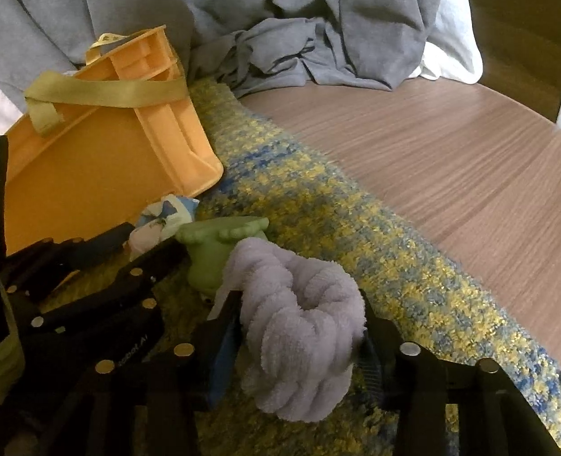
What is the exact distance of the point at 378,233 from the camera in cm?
16.5

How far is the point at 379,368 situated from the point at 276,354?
3.3cm

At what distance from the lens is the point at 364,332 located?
0.291 feet

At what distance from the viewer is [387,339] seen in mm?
81

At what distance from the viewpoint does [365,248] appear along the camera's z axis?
161mm

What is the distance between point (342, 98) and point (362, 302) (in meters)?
0.29

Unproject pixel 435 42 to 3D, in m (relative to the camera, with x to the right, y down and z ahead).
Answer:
(0.224, -0.273, 0.291)

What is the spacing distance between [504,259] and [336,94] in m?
0.28

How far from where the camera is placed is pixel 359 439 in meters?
0.10

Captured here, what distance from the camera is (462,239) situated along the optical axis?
0.15 meters

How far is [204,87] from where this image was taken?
361 millimetres

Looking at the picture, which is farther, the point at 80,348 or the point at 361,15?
the point at 361,15

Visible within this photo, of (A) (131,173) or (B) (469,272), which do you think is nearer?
(B) (469,272)

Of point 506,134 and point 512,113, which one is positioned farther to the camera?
point 512,113

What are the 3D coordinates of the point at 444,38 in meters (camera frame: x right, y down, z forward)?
(0.233, -0.274, 0.279)

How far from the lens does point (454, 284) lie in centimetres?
12.8

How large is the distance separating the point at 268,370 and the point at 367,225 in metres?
0.12
